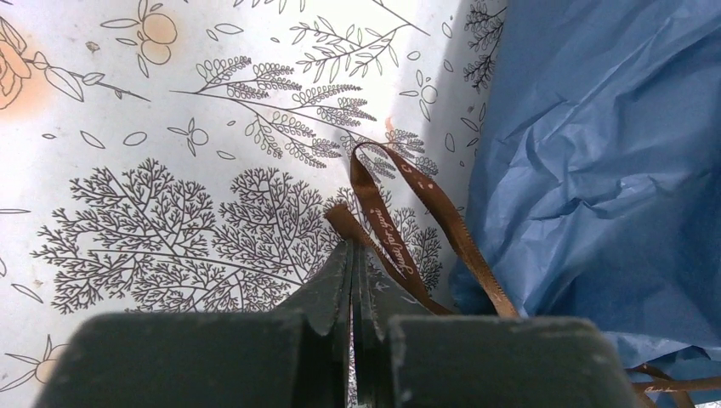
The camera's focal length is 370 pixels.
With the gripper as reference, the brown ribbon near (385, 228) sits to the right.
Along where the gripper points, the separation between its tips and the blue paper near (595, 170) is 1 cm.
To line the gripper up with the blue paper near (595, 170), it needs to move 8 cm to the right.
